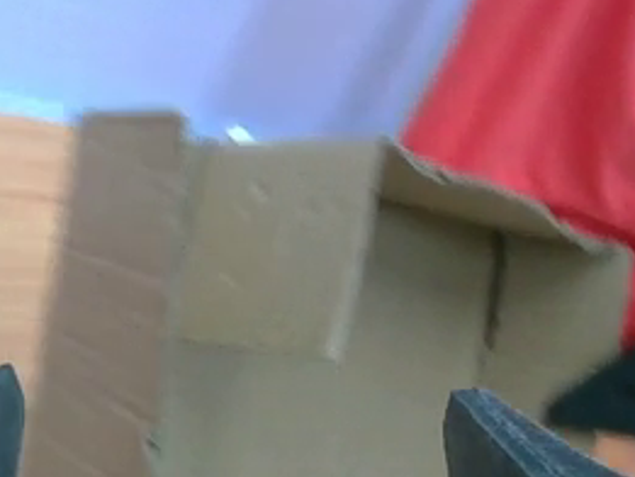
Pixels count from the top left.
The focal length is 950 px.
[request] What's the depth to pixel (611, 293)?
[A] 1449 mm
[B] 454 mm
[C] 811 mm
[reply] [B]
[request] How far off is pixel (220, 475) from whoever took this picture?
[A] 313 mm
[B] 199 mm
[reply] [A]
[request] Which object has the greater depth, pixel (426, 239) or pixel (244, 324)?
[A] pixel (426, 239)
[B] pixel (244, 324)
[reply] [A]
